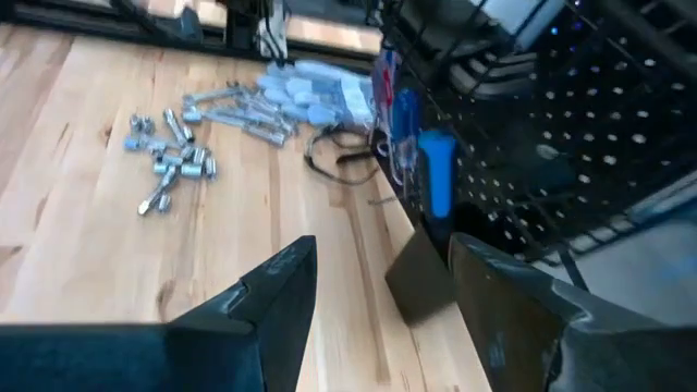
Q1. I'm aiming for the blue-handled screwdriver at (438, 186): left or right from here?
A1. right

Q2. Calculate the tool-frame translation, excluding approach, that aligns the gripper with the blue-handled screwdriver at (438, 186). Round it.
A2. right 3 inches, down 2 inches

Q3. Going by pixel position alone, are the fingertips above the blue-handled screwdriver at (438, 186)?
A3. no

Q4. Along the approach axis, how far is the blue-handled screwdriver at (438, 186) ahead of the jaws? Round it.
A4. approx. 8 inches

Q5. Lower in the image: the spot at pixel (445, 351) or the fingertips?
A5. the spot at pixel (445, 351)

